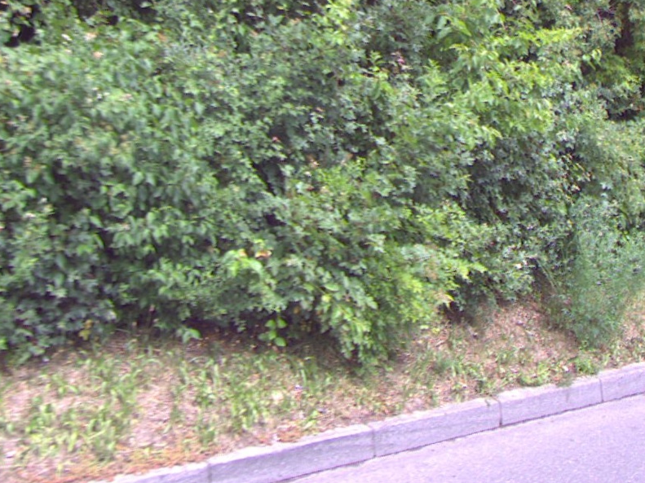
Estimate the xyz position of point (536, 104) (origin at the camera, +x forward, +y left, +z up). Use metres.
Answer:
(5.62, -1.45, 0.91)

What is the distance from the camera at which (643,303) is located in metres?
6.93

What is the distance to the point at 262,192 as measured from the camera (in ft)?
15.7

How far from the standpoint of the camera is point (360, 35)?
5476 mm

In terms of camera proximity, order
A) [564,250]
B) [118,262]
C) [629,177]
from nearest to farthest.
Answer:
[118,262] → [629,177] → [564,250]

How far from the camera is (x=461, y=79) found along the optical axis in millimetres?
5026

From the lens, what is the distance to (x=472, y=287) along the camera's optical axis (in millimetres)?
5609

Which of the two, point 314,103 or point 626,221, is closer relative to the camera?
point 314,103

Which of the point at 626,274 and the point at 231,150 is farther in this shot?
the point at 626,274

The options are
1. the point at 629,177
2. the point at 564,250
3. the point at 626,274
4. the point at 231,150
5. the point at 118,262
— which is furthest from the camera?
the point at 564,250

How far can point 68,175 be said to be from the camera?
3828 mm

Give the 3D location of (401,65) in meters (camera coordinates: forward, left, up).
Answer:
(5.50, -0.54, 1.16)

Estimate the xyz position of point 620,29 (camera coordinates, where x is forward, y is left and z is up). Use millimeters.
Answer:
(7524, -2707, 1879)

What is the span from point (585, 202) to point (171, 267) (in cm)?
332

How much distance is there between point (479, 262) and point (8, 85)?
3.26 meters

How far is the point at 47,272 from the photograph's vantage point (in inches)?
147

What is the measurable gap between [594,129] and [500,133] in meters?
1.15

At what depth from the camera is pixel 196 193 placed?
427 centimetres

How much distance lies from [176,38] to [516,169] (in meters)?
2.63

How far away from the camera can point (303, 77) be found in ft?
16.3

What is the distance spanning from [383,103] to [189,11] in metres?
1.37

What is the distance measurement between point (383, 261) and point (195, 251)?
1128 millimetres

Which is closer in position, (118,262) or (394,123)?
(118,262)
